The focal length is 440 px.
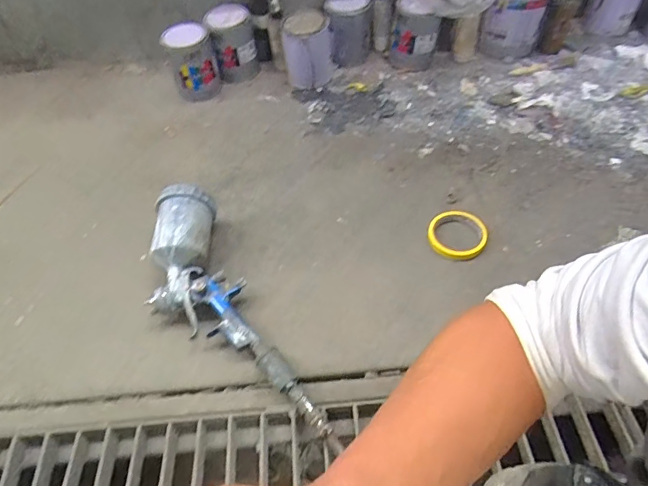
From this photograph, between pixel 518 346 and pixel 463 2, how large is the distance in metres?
0.809

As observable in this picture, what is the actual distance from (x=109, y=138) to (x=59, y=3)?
366 millimetres

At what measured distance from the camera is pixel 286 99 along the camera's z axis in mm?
1022

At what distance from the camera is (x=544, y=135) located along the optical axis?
86.8cm

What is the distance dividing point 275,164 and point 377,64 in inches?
15.06

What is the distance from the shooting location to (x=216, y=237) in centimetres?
78.4

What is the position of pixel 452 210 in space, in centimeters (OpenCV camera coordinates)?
(22.0, -5.5, 75.4)

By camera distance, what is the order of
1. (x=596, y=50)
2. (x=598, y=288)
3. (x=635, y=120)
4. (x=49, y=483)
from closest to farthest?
1. (x=598, y=288)
2. (x=49, y=483)
3. (x=635, y=120)
4. (x=596, y=50)

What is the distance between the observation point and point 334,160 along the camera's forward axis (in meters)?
0.885

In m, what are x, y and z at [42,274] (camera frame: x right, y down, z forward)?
(-0.491, 0.055, 0.770)

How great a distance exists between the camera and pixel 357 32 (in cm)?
103.7

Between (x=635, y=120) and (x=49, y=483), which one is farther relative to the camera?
(x=635, y=120)

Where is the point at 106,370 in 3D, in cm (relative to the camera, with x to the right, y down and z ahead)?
(-33.5, 19.6, 67.9)

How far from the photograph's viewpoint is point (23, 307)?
73.2cm

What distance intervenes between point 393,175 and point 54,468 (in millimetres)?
704

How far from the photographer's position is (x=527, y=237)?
733 mm

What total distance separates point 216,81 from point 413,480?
37.70 inches

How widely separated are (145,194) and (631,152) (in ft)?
3.018

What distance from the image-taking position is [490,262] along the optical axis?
712 mm

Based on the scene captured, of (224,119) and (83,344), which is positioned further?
(224,119)

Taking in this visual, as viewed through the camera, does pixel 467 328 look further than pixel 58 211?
No

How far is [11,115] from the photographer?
3.353 ft

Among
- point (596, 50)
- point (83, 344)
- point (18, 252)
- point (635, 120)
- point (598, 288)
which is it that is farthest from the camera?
point (596, 50)
